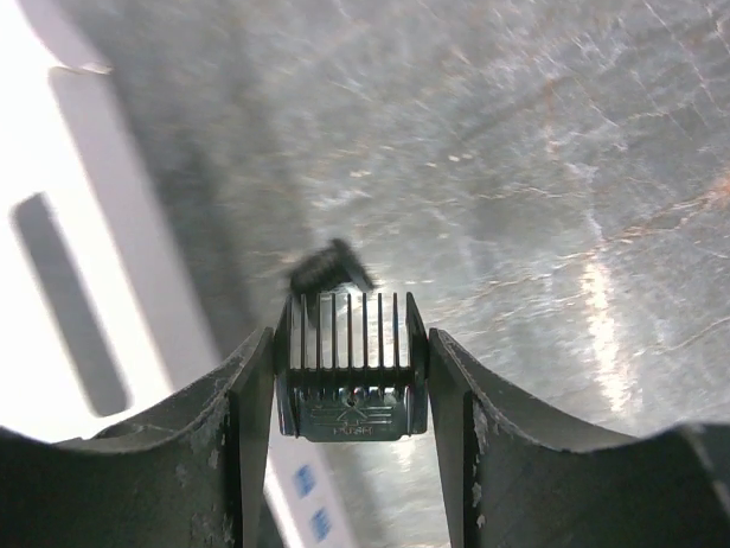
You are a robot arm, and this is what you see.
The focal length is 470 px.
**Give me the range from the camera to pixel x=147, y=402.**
Close to 29cm.

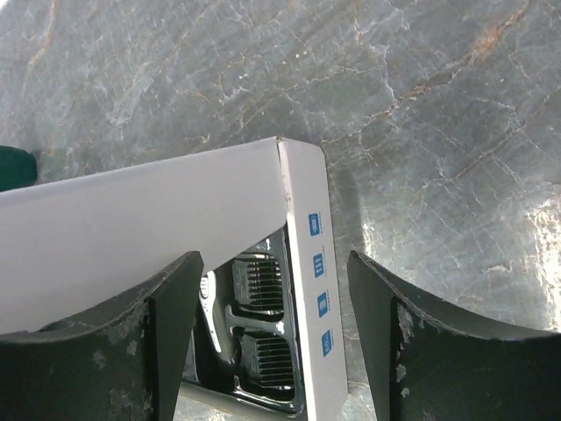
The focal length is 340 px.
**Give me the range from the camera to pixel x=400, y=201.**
Close to 25cm.

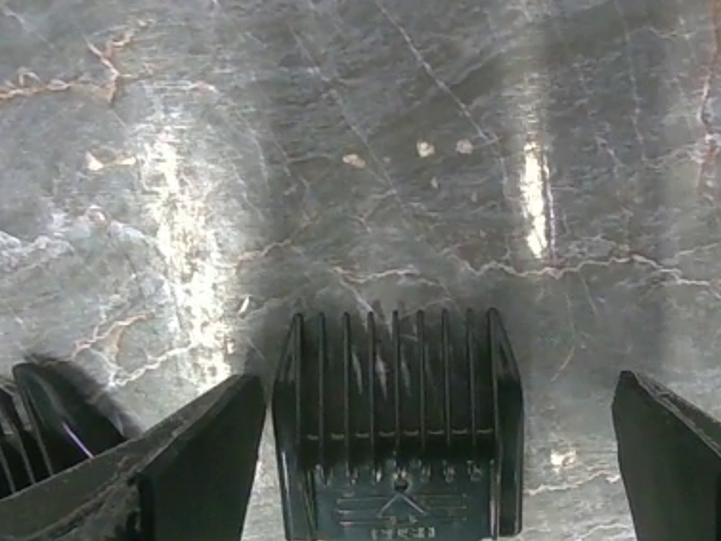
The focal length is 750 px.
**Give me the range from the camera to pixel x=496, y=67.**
Close to 13cm.

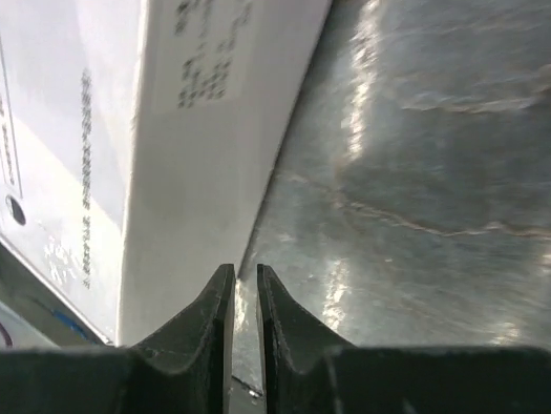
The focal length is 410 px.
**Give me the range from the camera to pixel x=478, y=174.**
Close to 12cm.

